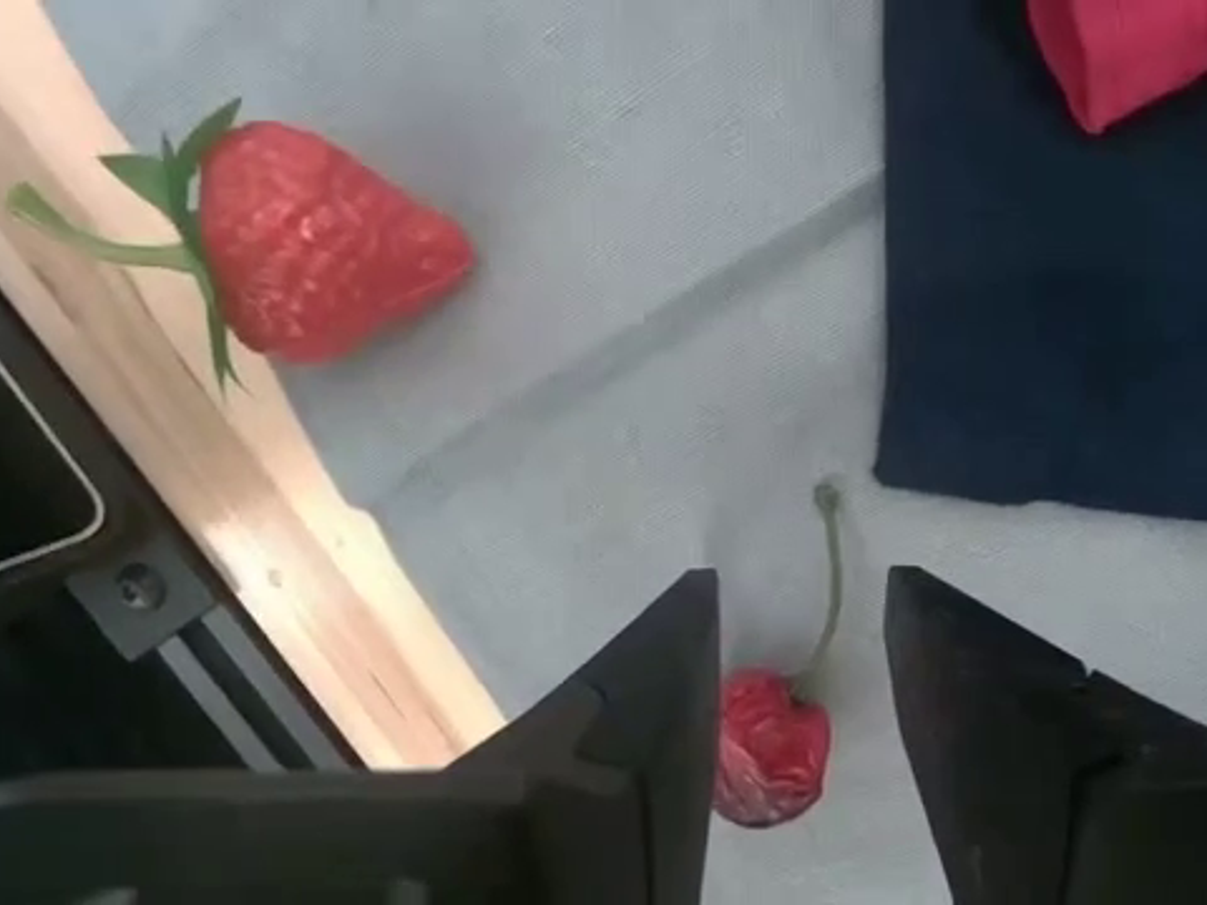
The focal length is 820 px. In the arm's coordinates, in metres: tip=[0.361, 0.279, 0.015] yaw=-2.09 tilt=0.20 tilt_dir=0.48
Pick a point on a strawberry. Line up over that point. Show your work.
Strawberry: at (297, 237)
Where the gripper would land: (816, 549)
Gap right in the picture ≈ -0.066 m
Gap up in the picture ≈ 0.047 m
Picture right, in the arm's axes = (cos(yaw), sin(yaw)) = (cos(-2.09), sin(-2.09)) = (-0.496, -0.868)
Picture up, in the arm's axes = (-sin(yaw), cos(yaw)) = (0.868, -0.496)
Move = gap right × picture right + gap up × picture up = -0.066 × (-0.496, -0.868) + 0.047 × (0.868, -0.496) = (0.074, 0.034) m
Goal = tip + move = (0.361, 0.279) + (0.074, 0.034) = (0.435, 0.313) m
Length of the move = √(0.074² + 0.034²) = 0.081 m
Lined up to begin with (within 0.02 m)? 0.081 ≥ 0.02, so no
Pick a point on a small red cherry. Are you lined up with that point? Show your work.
Small red cherry: at (770, 745)
Where the gripper would land: (816, 549)
Gap right in the picture ≈ -0.003 m
Gap up in the picture ≈ -0.020 m
Picture right, in the arm's axes = (cos(yaw), sin(yaw)) = (cos(-2.09), sin(-2.09)) = (-0.496, -0.868)
Picture up, in the arm's axes = (-sin(yaw), cos(yaw)) = (0.868, -0.496)
Move = gap right × picture right + gap up × picture up = -0.003 × (-0.496, -0.868) + (-0.020) × (0.868, -0.496) = (-0.016, 0.013) m
Goal = tip + move = (0.361, 0.279) + (-0.016, 0.013) = (0.345, 0.292) m
Length of the move = √((-0.016)² + 0.013²) = 0.021 m
Lined up (within 0.02 m)? 0.021 ≥ 0.02, so no
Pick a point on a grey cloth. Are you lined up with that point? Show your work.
Grey cloth: at (624, 378)
Where the gripper would land: (816, 549)
Gap right in the picture ≈ -0.030 m
Gap up in the picture ≈ 0.026 m
Picture right, in the arm's axes = (cos(yaw), sin(yaw)) = (cos(-2.09), sin(-2.09)) = (-0.496, -0.868)
Picture up, in the arm's axes = (-sin(yaw), cos(yaw)) = (0.868, -0.496)
Move = gap right × picture right + gap up × picture up = -0.030 × (-0.496, -0.868) + 0.026 × (0.868, -0.496) = (0.037, 0.013) m
Goal = tip + move = (0.361, 0.279) + (0.037, 0.013) = (0.398, 0.292) m
Length of the move = √(0.037² + 0.013²) = 0.039 m
Lined up (within 0.02 m)? 0.039 ≥ 0.02, so no
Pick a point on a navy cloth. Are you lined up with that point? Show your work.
Navy cloth: at (1155, 328)
Where the gripper would land: (816, 549)
Gap right in the picture ≈ 0.046 m
Gap up in the picture ≈ 0.035 m
Picture right, in the arm's axes = (cos(yaw), sin(yaw)) = (cos(-2.09), sin(-2.09)) = (-0.496, -0.868)
Picture up, in the arm's axes = (-sin(yaw), cos(yaw)) = (0.868, -0.496)
Move = gap right × picture right + gap up × picture up = 0.046 × (-0.496, -0.868) + 0.035 × (0.868, -0.496) = (0.008, -0.057) m
Goal = tip + move = (0.361, 0.279) + (0.008, -0.057) = (0.369, 0.222) m
Length of the move = √(0.008² + (-0.057)²) = 0.058 m
Lined up (within 0.02 m)? 0.058 ≥ 0.02, so no
